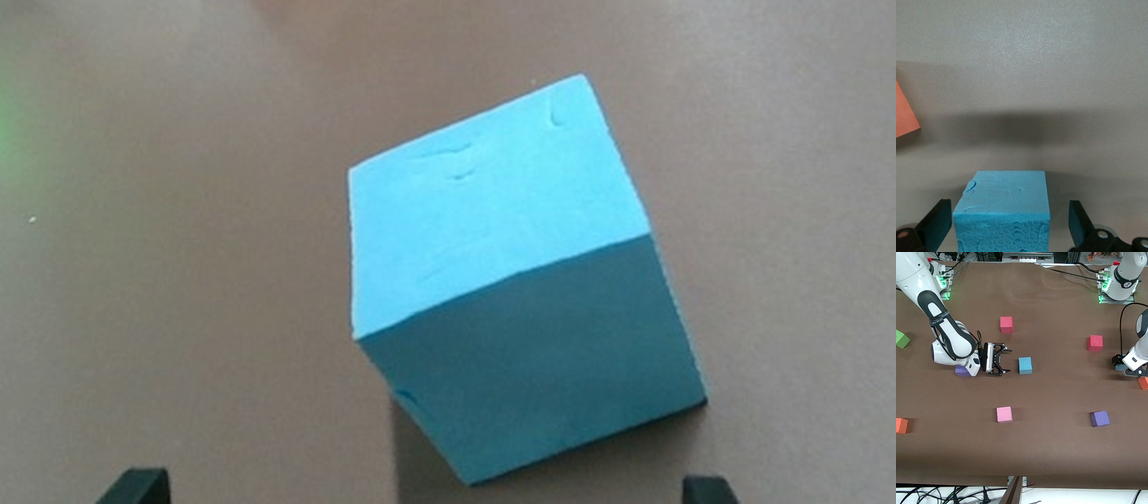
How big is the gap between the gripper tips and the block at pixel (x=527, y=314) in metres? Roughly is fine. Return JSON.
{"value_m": 0.04}
